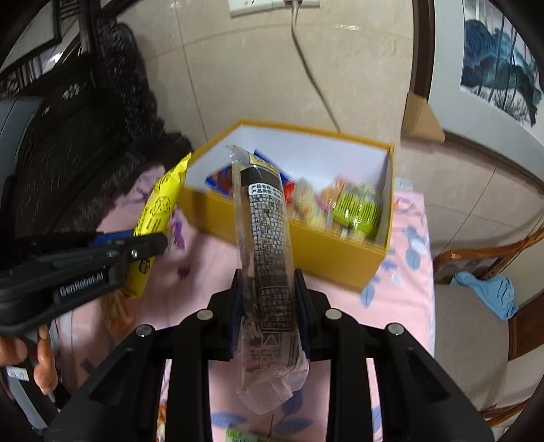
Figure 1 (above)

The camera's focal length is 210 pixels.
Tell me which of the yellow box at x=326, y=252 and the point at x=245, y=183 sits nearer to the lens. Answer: The point at x=245, y=183.
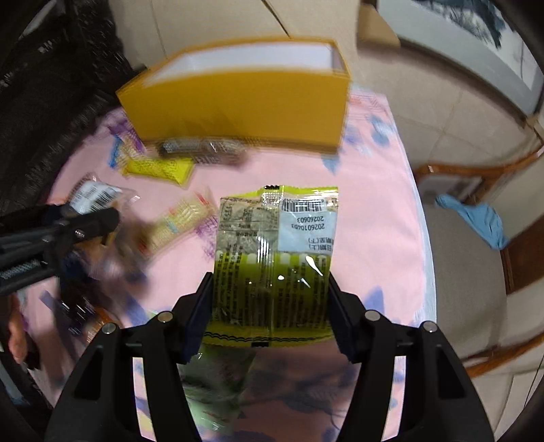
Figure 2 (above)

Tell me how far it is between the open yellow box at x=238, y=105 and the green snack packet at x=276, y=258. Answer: 7.8 in.
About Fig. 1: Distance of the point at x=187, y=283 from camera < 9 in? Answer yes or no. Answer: No.
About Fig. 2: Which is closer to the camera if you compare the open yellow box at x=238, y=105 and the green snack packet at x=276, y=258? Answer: The green snack packet.
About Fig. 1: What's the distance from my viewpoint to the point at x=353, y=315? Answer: 10.1 in.
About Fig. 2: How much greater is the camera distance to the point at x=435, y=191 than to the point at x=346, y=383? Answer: 19.8 in.
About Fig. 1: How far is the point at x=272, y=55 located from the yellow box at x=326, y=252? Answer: 14.8 in.
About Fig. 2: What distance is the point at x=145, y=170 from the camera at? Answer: 10.1 in.
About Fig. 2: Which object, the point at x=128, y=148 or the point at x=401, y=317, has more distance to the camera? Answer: The point at x=128, y=148.
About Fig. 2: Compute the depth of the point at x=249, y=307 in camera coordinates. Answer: 3.9 in.
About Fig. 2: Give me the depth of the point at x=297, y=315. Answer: 3.9 in.
